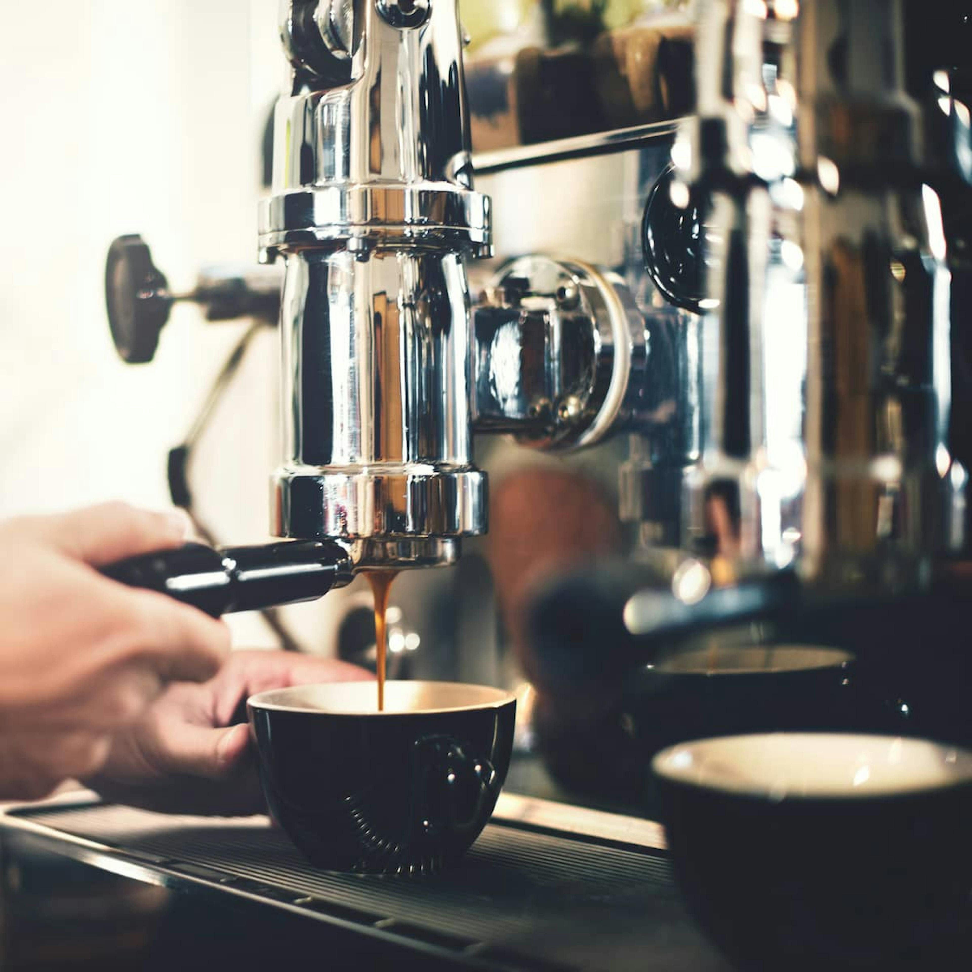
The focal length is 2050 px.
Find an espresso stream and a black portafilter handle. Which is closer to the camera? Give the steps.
Espresso stream: at (379, 621), depth ≈ 73.5 cm
Black portafilter handle: at (239, 573), depth ≈ 64.8 cm
Depths: 64.8 < 73.5
Closer to the camera: black portafilter handle
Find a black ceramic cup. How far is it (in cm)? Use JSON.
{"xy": [383, 769], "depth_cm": 67.2}
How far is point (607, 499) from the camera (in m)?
0.82
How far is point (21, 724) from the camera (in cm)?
71.5
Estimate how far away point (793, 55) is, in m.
0.63
